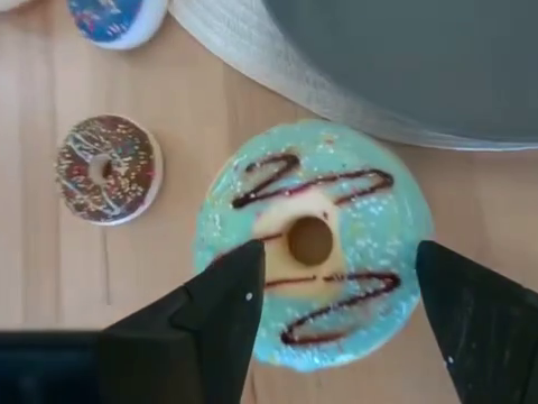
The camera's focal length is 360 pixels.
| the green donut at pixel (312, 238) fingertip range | 1.4 cm |
